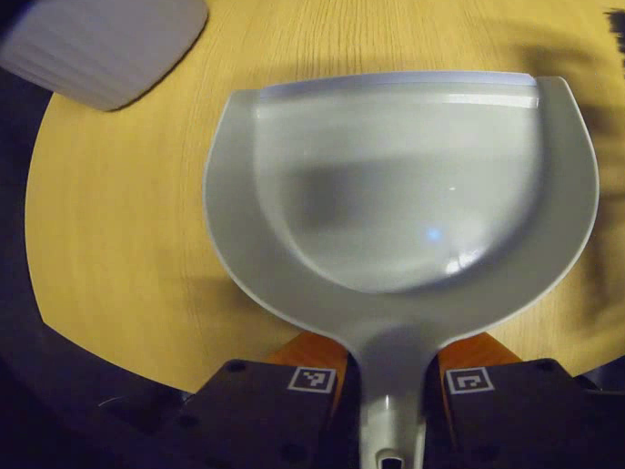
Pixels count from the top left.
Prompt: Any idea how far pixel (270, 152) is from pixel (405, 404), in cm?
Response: Roughly 14.6 cm

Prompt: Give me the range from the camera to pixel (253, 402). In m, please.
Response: Roughly 0.071 m

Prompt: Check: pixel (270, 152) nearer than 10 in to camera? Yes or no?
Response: Yes

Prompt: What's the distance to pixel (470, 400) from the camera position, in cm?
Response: Roughly 6.0 cm

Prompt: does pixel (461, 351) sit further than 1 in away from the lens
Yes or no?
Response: Yes

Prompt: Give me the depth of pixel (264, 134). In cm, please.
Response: Roughly 14.7 cm

